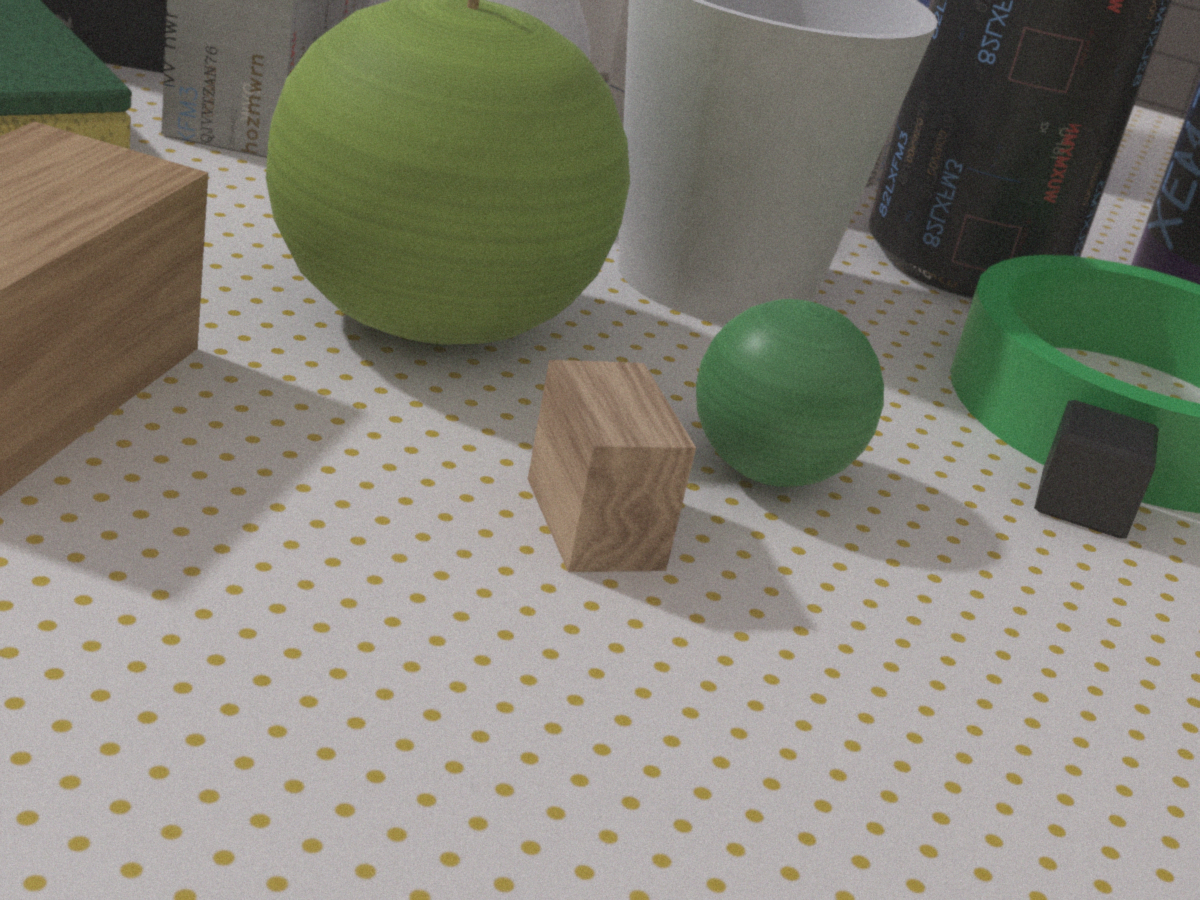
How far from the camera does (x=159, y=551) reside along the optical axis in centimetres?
28.6

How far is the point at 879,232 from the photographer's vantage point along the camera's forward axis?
0.470 m

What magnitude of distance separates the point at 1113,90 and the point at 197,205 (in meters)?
0.246

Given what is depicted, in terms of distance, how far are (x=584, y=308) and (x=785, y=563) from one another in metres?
0.113

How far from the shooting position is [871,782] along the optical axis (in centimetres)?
26.6

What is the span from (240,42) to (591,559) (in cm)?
21.5

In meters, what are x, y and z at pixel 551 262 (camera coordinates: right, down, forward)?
(-0.010, -0.040, 0.344)

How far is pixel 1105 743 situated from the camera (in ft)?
0.942

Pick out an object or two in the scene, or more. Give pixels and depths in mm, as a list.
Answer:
- block (1098, 469): 347 mm

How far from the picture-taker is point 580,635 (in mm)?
287

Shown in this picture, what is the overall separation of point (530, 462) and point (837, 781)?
0.098 meters

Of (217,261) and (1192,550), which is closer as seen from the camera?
(1192,550)

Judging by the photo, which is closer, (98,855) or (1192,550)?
(98,855)

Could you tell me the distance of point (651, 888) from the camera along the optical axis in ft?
0.774

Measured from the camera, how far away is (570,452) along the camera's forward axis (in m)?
0.303

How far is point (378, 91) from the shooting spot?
33.0 cm

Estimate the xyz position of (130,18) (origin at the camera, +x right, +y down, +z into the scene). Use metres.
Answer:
(-0.145, -0.133, 0.495)

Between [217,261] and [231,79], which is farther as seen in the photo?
[231,79]
